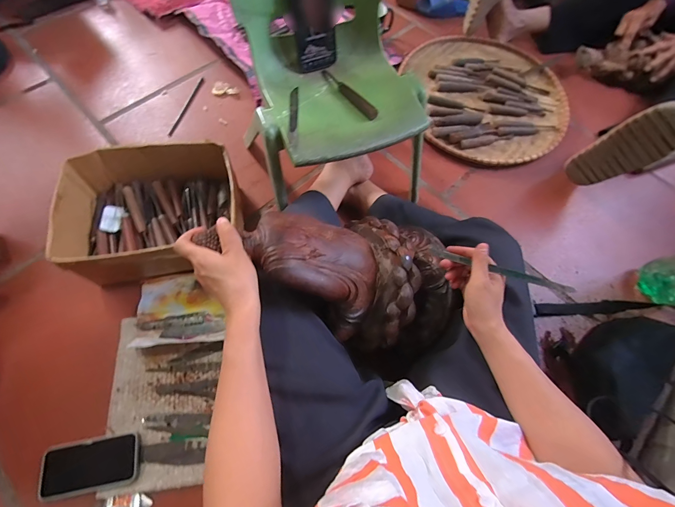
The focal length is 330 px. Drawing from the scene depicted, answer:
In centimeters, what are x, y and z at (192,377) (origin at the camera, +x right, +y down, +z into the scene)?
(-28.2, 24.0, 63.3)

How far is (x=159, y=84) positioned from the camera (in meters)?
0.931

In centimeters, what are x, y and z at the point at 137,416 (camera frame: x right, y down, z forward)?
(-37.0, 30.1, 60.3)

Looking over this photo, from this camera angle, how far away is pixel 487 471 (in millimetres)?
281

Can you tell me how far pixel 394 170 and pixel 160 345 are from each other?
0.667 meters

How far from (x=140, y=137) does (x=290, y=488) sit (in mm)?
880

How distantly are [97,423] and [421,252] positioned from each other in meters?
0.661

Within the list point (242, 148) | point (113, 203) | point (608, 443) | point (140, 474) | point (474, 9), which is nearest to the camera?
point (608, 443)

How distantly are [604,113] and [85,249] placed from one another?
1421 millimetres

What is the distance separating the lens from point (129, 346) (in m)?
0.630

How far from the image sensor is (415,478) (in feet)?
0.934

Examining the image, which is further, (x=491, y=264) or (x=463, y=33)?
(x=463, y=33)

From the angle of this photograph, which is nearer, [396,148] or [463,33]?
[396,148]

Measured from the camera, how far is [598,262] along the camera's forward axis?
0.767 m

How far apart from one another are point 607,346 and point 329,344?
568 mm

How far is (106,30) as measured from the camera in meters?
1.001

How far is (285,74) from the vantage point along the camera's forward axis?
0.626m

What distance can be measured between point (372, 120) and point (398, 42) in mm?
662

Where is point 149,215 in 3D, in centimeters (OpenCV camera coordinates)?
(-40.2, -8.0, 69.6)

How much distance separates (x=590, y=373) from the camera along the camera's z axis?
0.624 m

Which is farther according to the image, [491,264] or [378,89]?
[378,89]

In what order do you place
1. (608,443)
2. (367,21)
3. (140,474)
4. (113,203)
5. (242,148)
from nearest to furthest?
(608,443) < (140,474) < (367,21) < (113,203) < (242,148)

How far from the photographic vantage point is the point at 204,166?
715 mm
